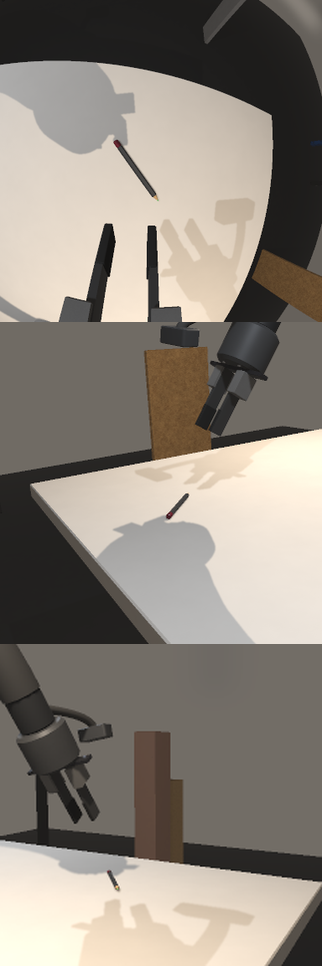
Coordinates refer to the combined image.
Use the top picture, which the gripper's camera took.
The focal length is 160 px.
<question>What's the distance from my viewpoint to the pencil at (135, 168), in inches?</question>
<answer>9.4 inches.</answer>
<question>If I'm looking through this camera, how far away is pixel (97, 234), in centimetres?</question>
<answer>22.5 centimetres.</answer>
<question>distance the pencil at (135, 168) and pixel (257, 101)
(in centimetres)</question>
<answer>188.4 centimetres.</answer>
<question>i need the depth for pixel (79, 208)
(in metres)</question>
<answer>0.219 metres.</answer>
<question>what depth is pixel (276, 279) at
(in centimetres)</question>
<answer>117.8 centimetres.</answer>
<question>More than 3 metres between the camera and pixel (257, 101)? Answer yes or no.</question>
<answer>No.</answer>
